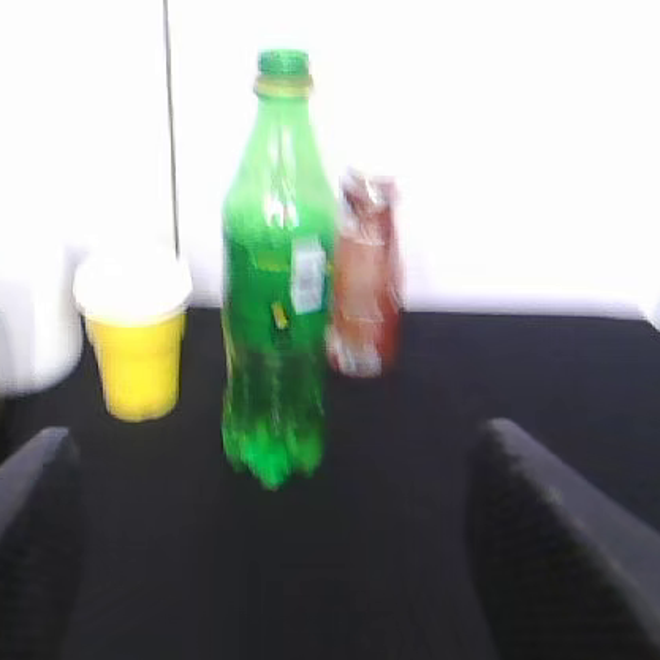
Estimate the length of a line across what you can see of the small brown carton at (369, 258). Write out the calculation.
Actual size ≈ 12.7 cm
Edge pixels: (360, 377), (376, 177)
Size in the image = √((376 - 360)² + (377 - 177)²) = 201 px
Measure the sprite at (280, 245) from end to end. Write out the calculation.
Actual size ≈ 21.8 cm
Edge pixels: (278, 486), (282, 49)
Size in the image = √((282 - 278)² + (486 - 49)²) = 437 px
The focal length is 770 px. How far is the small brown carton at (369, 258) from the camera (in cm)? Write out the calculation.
Distance from the camera = focal length · actual size / size in the image = 770 · 12.7 / 201 = 48.7 cm
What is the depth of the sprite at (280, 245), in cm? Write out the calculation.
Distance from the camera = focal length · actual size / size in the image = 770 · 21.8 / 437 = 38.4 cm
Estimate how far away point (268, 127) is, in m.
0.345
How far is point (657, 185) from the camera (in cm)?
59.5
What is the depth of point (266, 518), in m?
0.389
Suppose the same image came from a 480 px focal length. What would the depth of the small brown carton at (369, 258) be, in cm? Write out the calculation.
Distance from the camera = focal length · actual size / size in the image = 480 · 12.7 / 201 = 30.3 cm
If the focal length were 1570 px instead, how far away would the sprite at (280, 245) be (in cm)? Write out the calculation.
Distance from the camera = focal length · actual size / size in the image = 1570 · 21.8 / 437 = 78.3 cm
